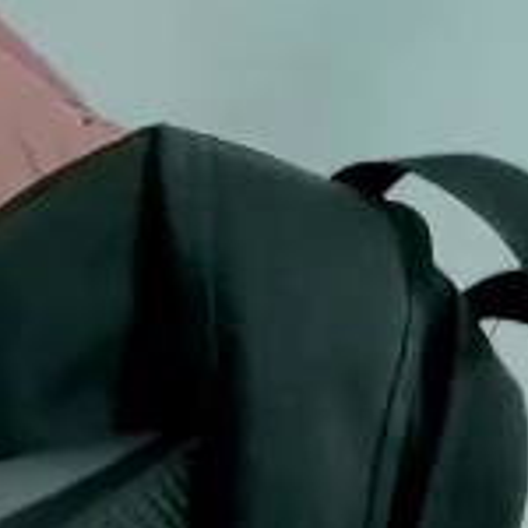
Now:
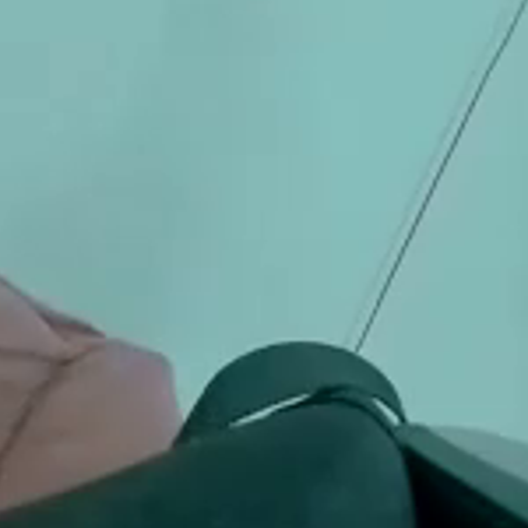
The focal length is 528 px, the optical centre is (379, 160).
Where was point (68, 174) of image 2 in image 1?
[300, 99]
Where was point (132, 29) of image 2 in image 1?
out of view
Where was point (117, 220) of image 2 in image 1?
[342, 141]
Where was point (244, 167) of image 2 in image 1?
[445, 85]
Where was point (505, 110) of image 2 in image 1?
out of view
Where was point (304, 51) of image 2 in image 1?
out of view
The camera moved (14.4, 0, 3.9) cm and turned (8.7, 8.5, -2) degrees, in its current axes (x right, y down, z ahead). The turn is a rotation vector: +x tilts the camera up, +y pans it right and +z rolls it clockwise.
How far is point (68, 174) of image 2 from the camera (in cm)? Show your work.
Same point in image 1: (300, 99)
Lens distortion: too large to triangulate
Estimated depth ≈ 46.6 cm
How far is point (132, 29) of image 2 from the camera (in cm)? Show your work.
Same point in image 1: out of view, so can't triangulate
Estimated depth ≈ 49.2 cm
